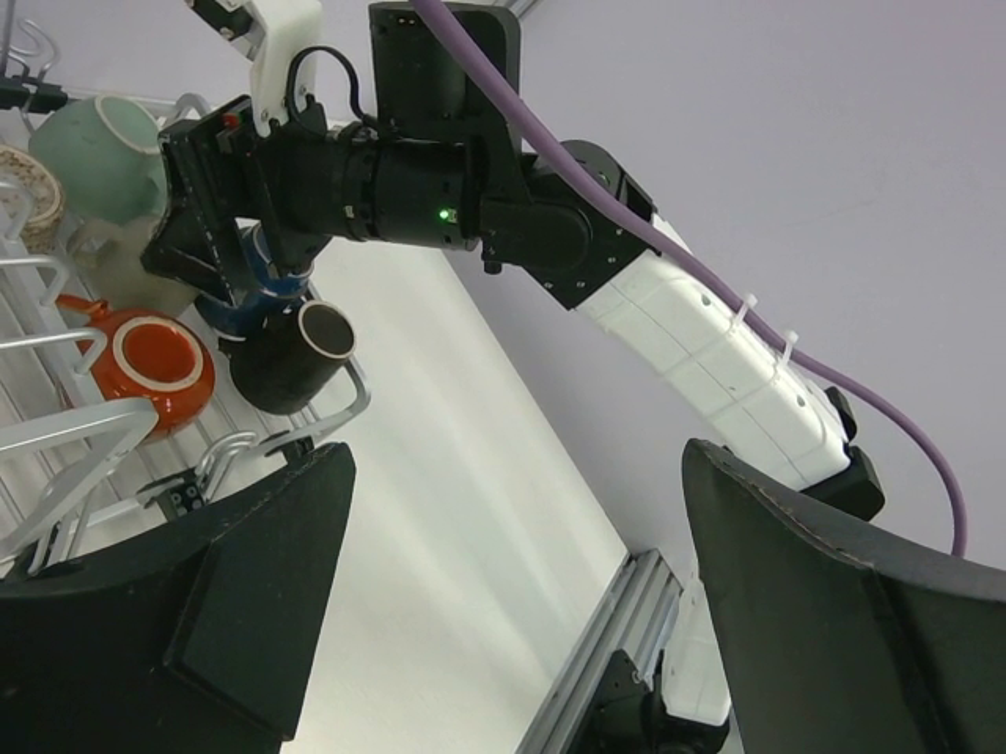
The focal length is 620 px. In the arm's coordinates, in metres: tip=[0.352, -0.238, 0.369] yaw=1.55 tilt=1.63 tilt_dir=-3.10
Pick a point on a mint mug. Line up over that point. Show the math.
Mint mug: pixel (99, 145)
Going straight down, the gripper lands at: (61, 738)
Error right in the picture ≈ -0.159 m (measured in the arm's xy plane; from this camera angle, the point appears right of the landing spot)
Error up in the picture ≈ 0.303 m
Picture right, in the arm's axes = (cos(yaw), sin(yaw)) = (cos(1.55), sin(1.55)) = (0.021, 1.000)
Picture up, in the arm's axes = (-sin(yaw), cos(yaw)) = (-1.000, 0.021)
Move = error right · picture right + error up · picture up = -0.159 · (0.021, 1.000) + 0.303 · (-1.000, 0.021) = (-0.306, -0.153) m
Goal = tip + move = (0.352, -0.238) + (-0.306, -0.153) = (0.046, -0.391) m
Length of the move = √((-0.306)² + (-0.153)²) = 0.342 m
Lined up before the move (within 0.02 m)? 0.342 ≥ 0.02, so no
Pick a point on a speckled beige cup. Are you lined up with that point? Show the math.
Speckled beige cup: pixel (47, 187)
Going straight down, the gripper lands at: (61, 738)
Error right in the picture ≈ -0.164 m
Error up in the picture ≈ 0.255 m
Picture right, in the arm's axes = (cos(yaw), sin(yaw)) = (cos(1.55), sin(1.55)) = (0.021, 1.000)
Picture up, in the arm's axes = (-sin(yaw), cos(yaw)) = (-1.000, 0.021)
Move = error right · picture right + error up · picture up = -0.164 · (0.021, 1.000) + 0.255 · (-1.000, 0.021) = (-0.258, -0.159) m
Goal = tip + move = (0.352, -0.238) + (-0.258, -0.159) = (0.094, -0.397) m
Length of the move = √((-0.258)² + (-0.159)²) = 0.303 m
Lined up (within 0.02 m)? 0.303 ≥ 0.02, so no
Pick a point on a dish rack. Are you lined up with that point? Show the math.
Dish rack: pixel (82, 486)
Going straight down, the gripper lands at: (61, 738)
Error right in the picture ≈ -0.066 m (measured in the arm's xy plane; from this camera angle, the point appears right of the landing spot)
Error up in the picture ≈ 0.047 m
Picture right, in the arm's axes = (cos(yaw), sin(yaw)) = (cos(1.55), sin(1.55)) = (0.021, 1.000)
Picture up, in the arm's axes = (-sin(yaw), cos(yaw)) = (-1.000, 0.021)
Move = error right · picture right + error up · picture up = -0.066 · (0.021, 1.000) + 0.047 · (-1.000, 0.021) = (-0.048, -0.065) m
Goal = tip + move = (0.352, -0.238) + (-0.048, -0.065) = (0.304, -0.303) m
Length of the move = √((-0.048)² + (-0.065)²) = 0.081 m
Lined up (within 0.02 m)? 0.081 ≥ 0.02, so no
